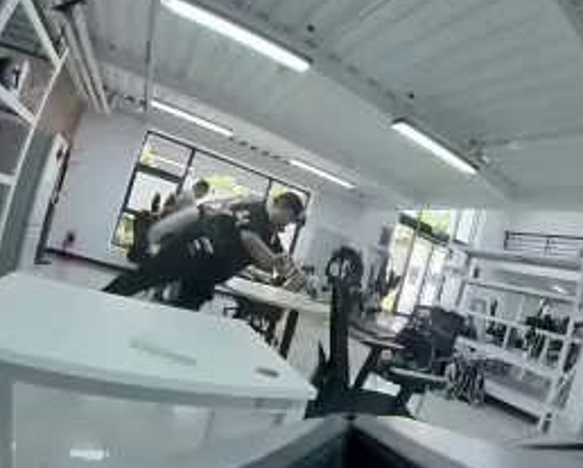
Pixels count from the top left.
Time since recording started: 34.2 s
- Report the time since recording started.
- 34.2 s
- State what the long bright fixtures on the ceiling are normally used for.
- Lighting the room
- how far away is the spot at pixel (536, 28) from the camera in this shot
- 1.74 m
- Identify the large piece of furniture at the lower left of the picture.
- It is a white table.
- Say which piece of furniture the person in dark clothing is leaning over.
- A table
